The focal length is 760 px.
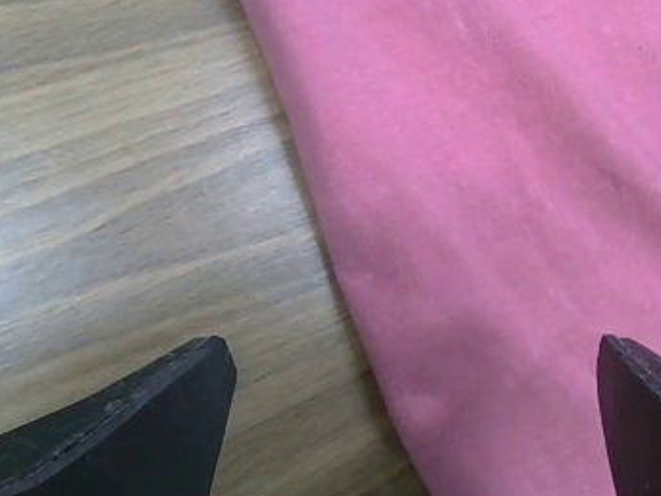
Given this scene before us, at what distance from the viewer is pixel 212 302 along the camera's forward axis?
0.162 metres

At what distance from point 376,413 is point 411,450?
0.011 metres

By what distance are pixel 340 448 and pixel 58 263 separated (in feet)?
0.226

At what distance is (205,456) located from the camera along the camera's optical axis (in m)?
0.141

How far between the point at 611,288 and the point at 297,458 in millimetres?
87

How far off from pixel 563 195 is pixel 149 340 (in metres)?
0.100

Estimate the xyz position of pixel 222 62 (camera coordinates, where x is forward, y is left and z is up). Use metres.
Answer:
(0.167, 0.022, 0.039)

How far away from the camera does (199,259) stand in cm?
16.2

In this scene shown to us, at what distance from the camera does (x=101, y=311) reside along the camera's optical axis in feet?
0.513

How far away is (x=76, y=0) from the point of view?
0.528ft

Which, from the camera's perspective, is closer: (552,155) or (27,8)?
(27,8)

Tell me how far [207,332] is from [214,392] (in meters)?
0.016

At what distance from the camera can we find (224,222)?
164 mm

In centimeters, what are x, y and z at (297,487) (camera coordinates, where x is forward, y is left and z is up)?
(16.3, 0.7, -5.1)

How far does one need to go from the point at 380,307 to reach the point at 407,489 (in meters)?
0.042

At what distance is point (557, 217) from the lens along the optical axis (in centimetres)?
17.9

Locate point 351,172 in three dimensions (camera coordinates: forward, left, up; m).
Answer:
(0.165, -0.005, 0.016)

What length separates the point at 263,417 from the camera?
0.162m

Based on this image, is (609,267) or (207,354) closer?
(207,354)

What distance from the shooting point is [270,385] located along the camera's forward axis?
0.163m
